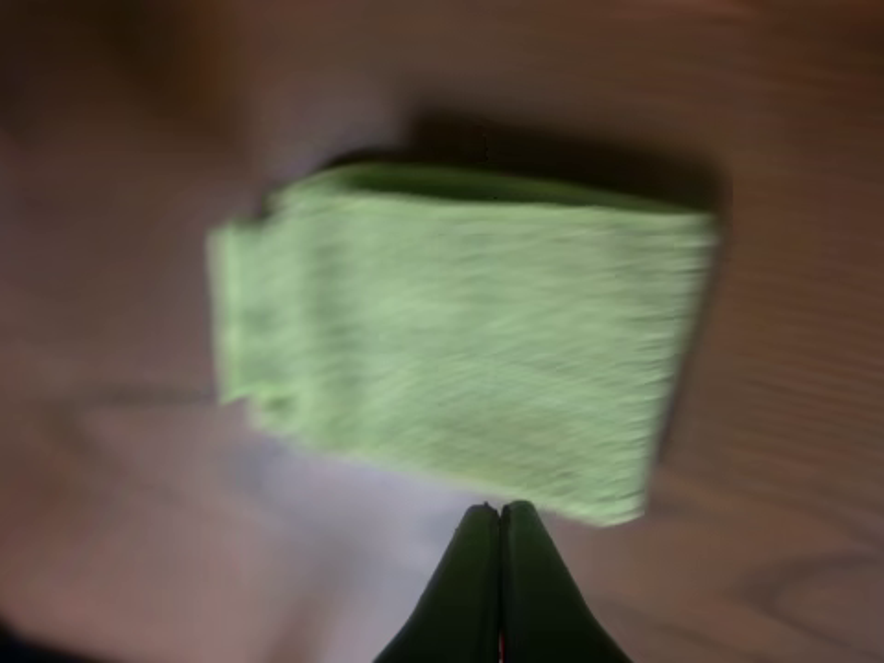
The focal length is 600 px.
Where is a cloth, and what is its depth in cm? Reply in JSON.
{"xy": [453, 304], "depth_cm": 20.4}
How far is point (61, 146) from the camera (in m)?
0.243
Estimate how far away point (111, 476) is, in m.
0.298
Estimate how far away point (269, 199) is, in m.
0.235
